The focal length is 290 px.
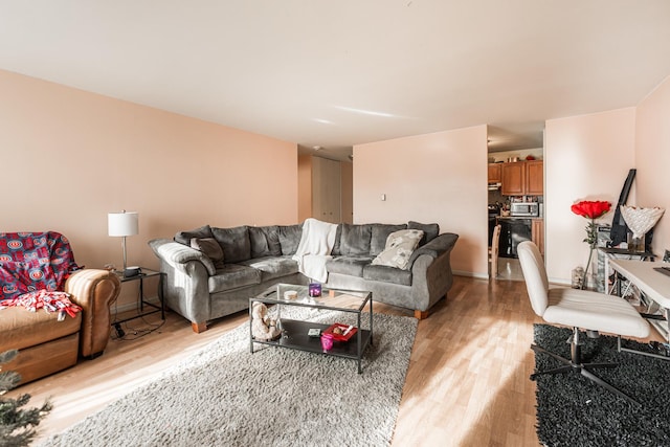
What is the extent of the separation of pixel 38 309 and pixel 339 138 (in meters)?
4.40

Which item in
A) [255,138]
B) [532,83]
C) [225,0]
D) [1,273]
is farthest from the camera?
[255,138]

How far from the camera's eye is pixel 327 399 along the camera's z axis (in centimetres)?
176

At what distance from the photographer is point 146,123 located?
352 centimetres

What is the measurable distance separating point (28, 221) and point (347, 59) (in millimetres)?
3232

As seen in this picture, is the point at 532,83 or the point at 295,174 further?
the point at 295,174

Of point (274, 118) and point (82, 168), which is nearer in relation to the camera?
point (82, 168)

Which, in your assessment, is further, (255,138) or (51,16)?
(255,138)

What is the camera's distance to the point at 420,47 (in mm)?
2229

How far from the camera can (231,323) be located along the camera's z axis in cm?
296

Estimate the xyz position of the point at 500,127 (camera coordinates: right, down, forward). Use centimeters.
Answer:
(256, -148, 452)

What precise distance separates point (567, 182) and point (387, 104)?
2.81 meters

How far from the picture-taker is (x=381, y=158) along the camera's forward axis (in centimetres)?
550

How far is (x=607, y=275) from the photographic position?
2990 mm

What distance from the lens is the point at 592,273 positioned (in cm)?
393

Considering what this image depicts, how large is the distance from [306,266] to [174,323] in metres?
1.57

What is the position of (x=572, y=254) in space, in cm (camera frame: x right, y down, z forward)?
(333, 44, 411)

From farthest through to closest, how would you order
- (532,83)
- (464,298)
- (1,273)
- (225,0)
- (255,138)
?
(255,138) → (464,298) → (532,83) → (1,273) → (225,0)

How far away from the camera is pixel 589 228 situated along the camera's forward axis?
3.81 meters

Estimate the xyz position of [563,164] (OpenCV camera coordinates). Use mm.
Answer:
(3191, -818, 4086)

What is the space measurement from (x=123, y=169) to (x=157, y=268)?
49.1 inches

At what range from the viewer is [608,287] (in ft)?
10.5

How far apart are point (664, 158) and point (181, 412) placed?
14.9 feet
